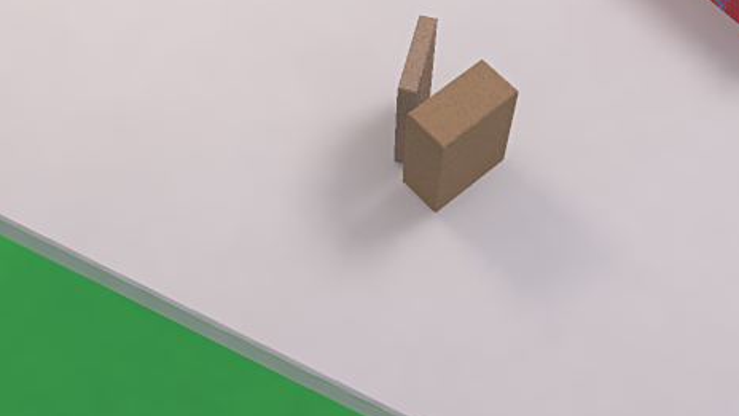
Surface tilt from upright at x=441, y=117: 90 degrees
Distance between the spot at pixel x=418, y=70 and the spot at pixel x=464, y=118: 1.4 inches
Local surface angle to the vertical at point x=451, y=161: 0 degrees
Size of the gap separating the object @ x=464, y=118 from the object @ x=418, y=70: 0.2 inches
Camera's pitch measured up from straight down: 29 degrees
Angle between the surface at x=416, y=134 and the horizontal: 89 degrees
